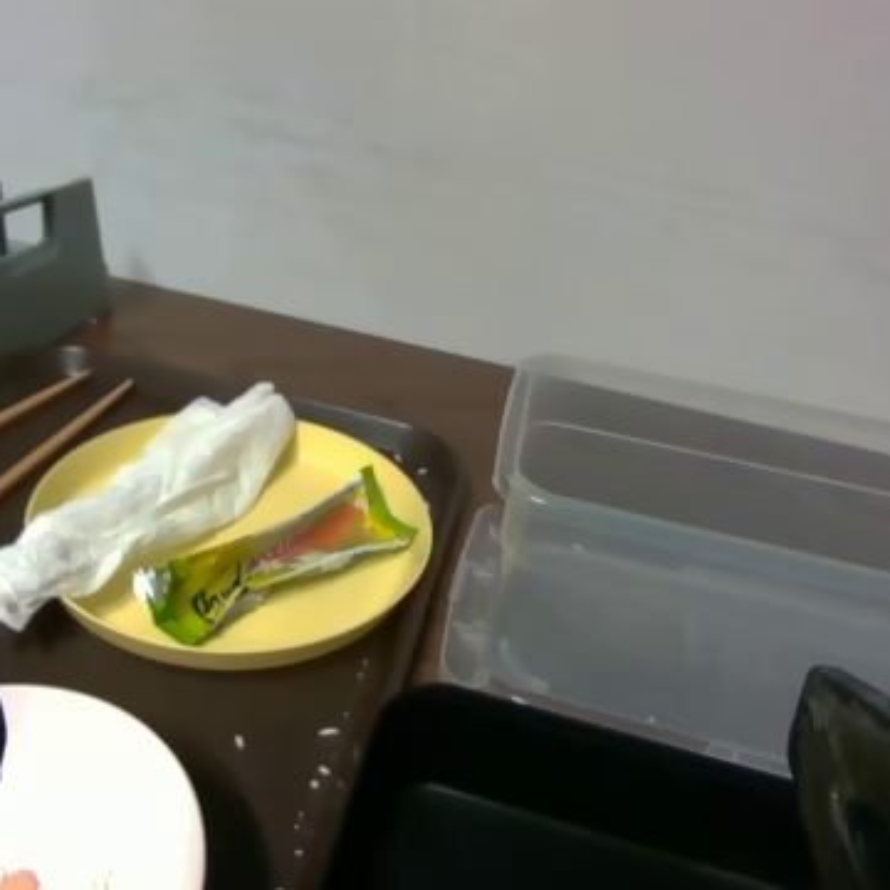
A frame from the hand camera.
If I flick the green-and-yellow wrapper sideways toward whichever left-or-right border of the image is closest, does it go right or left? Left
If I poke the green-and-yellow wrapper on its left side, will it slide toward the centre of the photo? Yes
